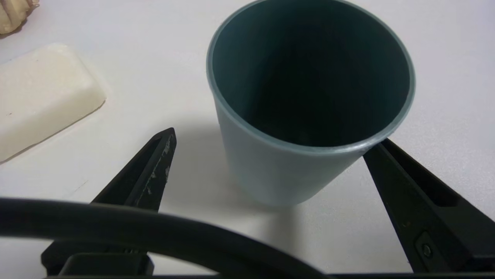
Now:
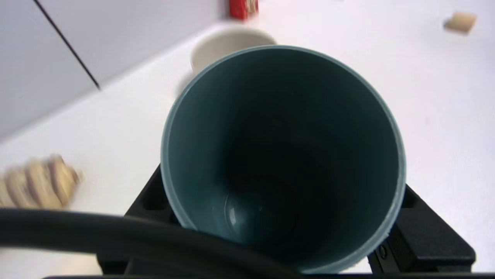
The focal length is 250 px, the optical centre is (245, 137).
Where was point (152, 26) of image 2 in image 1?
out of view
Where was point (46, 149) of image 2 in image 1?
out of view
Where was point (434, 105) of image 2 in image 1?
out of view
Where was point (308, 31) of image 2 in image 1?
out of view
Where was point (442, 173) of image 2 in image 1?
[446, 42]
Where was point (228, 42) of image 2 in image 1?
out of view
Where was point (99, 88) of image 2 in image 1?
out of view
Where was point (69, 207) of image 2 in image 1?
[22, 34]
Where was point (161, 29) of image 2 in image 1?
out of view
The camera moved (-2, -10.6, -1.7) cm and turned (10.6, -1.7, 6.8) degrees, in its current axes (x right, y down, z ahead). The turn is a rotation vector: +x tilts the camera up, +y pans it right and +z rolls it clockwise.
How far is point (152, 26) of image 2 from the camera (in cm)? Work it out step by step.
Same point in image 1: out of view, so can't triangulate
Depth ≈ 39.8 cm
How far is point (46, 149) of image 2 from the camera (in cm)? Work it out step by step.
Same point in image 1: out of view, so can't triangulate
Depth ≈ 32.8 cm
